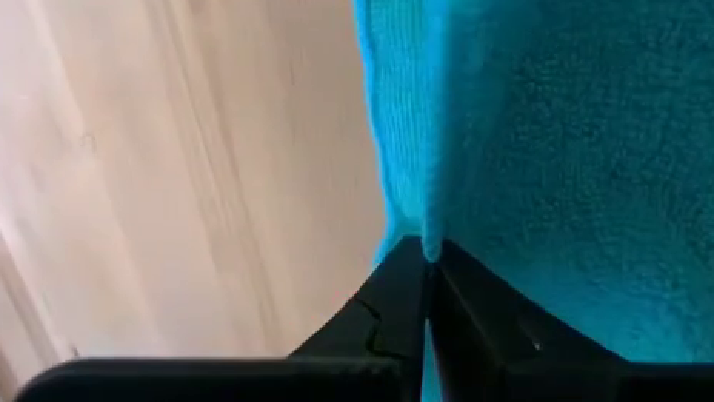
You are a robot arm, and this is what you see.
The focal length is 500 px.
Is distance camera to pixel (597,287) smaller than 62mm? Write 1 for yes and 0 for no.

0

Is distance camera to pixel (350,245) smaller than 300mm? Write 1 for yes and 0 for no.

1

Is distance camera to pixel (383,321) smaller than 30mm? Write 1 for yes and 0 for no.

0

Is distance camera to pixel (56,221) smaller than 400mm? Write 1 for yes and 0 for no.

1

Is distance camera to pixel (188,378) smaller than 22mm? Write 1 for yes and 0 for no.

0

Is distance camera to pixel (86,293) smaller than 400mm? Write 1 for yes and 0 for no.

1

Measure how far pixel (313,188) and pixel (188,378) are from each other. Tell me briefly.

The distance of pixel (313,188) from pixel (188,378) is about 113mm.

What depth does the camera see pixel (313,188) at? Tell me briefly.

The image puts pixel (313,188) at a depth of 148mm.

